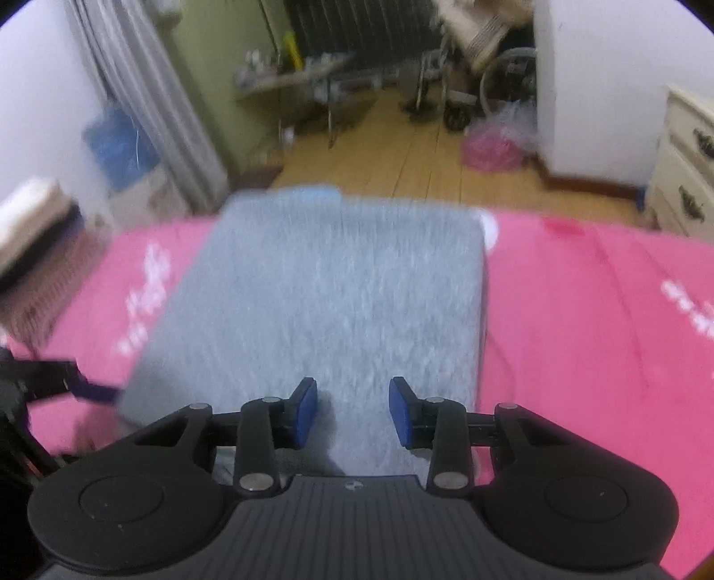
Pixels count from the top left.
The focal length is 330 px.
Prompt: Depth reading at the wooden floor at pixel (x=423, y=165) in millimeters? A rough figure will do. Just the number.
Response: 1343

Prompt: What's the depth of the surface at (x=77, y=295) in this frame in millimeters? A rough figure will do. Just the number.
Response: 419

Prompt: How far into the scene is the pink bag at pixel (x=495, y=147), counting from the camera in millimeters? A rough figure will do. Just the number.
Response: 1127

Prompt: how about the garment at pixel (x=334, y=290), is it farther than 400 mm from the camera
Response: Nope

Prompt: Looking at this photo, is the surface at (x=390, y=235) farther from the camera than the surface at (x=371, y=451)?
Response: Yep

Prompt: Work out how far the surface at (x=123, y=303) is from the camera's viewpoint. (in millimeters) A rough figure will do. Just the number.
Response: 350

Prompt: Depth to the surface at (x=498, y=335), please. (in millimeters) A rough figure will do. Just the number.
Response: 225

